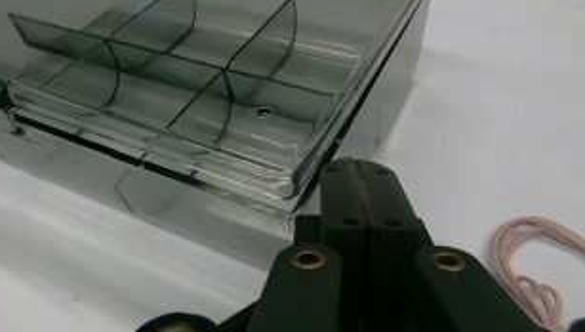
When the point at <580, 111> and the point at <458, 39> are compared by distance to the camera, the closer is the point at <580, 111>.
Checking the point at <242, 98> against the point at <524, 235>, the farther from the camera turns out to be the point at <242, 98>.
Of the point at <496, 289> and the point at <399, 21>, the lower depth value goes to the point at <496, 289>.
